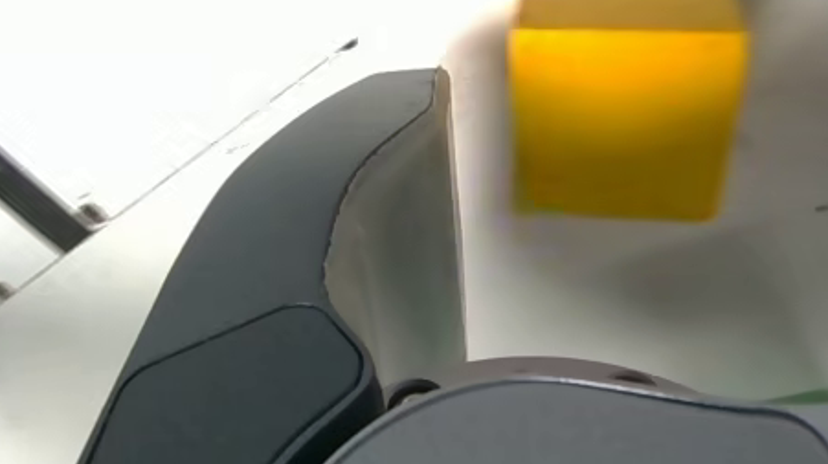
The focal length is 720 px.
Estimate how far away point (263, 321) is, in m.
0.073
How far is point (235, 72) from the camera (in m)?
0.188
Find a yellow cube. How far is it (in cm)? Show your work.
Pixel: (628, 90)
Opposite edges: (509, 91), (744, 91)
Span in the image = 744 - 509 = 235 px
True span ≈ 4.1 cm
Distance = focal length × true span / span in the image = 720 × 4.1 / 235 = 12.6 cm
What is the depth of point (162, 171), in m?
0.211
